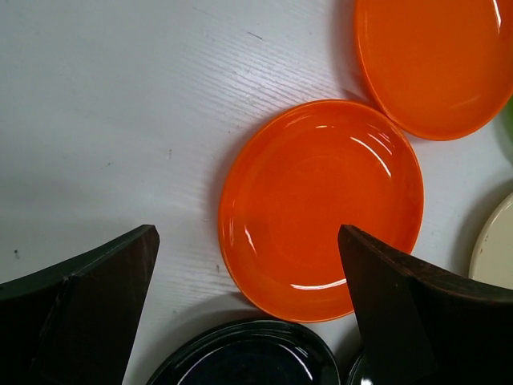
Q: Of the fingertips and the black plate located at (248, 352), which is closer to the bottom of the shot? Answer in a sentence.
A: The black plate located at (248, 352) is nearer the bottom of the shot than the fingertips.
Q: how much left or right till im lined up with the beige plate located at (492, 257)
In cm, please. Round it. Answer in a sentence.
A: The left-right offset of the beige plate located at (492, 257) with respect to the end effector is 22 cm to the right.
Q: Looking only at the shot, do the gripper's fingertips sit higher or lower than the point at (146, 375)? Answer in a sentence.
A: The gripper's fingertips are higher in the shot.
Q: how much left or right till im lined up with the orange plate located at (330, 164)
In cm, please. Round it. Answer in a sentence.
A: The left-right offset of the orange plate located at (330, 164) with respect to the end effector is 5 cm to the right.
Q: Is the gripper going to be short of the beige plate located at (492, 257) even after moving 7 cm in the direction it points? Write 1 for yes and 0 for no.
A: 0
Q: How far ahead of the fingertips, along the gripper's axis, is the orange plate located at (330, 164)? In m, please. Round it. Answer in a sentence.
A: Along the gripper's pointing direction, the orange plate located at (330, 164) lies ahead of the fingertips by 0.07 m.
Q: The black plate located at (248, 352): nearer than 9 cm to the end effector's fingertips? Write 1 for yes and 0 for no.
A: 0
